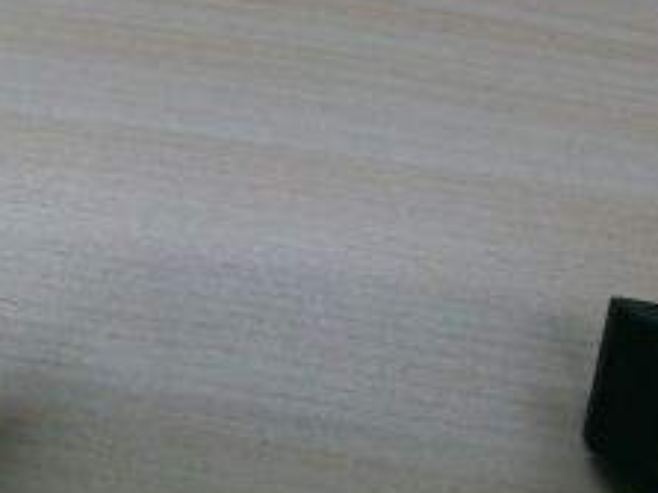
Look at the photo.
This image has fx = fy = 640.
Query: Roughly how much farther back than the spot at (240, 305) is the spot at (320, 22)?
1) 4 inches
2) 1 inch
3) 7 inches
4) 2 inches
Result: 4) 2 inches
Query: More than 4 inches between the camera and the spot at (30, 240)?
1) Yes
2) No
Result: 1) Yes
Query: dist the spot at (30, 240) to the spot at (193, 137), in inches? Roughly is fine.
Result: 2 inches
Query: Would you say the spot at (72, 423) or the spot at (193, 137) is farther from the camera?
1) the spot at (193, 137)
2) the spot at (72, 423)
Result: 1) the spot at (193, 137)
